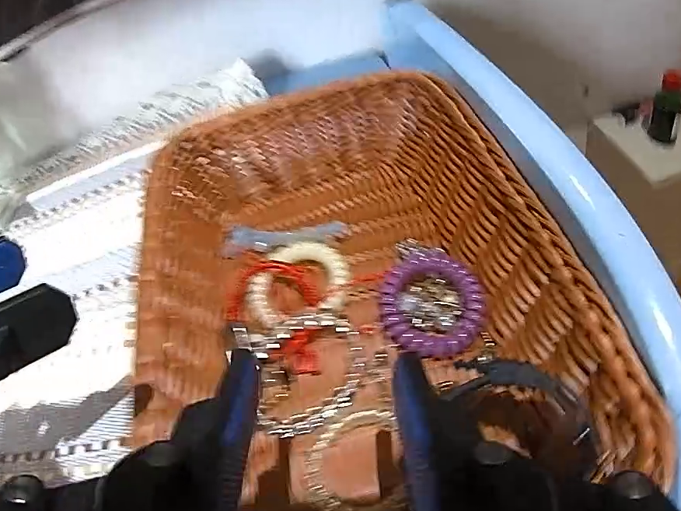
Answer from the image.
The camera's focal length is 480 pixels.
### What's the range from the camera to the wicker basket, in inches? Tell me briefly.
12.7 inches from the camera.

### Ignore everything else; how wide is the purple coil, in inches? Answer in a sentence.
I'd estimate 2.1 inches.

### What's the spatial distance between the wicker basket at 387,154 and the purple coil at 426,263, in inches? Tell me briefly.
Close to 4.4 inches.

